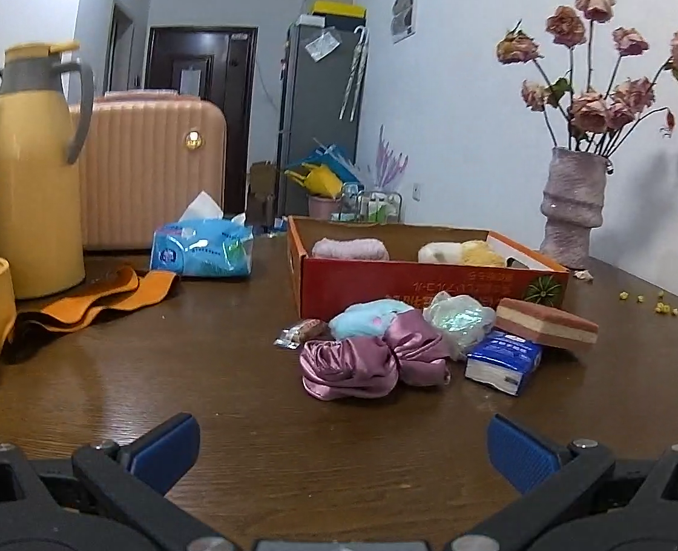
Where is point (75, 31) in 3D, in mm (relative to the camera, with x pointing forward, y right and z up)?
(2196, -1658, 1570)

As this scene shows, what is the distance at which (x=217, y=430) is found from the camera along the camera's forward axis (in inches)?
11.19

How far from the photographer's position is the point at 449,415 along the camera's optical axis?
327 millimetres

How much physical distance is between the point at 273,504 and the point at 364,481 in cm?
5.7

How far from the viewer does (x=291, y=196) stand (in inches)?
130.27

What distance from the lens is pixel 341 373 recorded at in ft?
1.05

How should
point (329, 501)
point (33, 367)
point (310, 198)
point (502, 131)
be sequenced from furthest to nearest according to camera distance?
point (310, 198) > point (502, 131) > point (33, 367) > point (329, 501)

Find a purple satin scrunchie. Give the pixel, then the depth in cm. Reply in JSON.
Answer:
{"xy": [374, 365], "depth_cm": 32.4}

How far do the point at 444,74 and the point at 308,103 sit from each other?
4.753 feet

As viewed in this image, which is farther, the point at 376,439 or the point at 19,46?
the point at 19,46

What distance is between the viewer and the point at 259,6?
14.010ft

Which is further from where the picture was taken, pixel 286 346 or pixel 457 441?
pixel 286 346

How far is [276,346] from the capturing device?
0.41 m

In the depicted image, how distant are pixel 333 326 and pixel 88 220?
17.76 inches

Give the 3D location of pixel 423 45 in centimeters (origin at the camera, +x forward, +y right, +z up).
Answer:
(208.6, 42.7, 119.1)

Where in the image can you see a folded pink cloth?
(350,249)

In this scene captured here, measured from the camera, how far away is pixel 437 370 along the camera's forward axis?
1.146 ft

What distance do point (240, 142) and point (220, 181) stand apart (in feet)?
14.37

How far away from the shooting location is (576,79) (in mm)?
1047
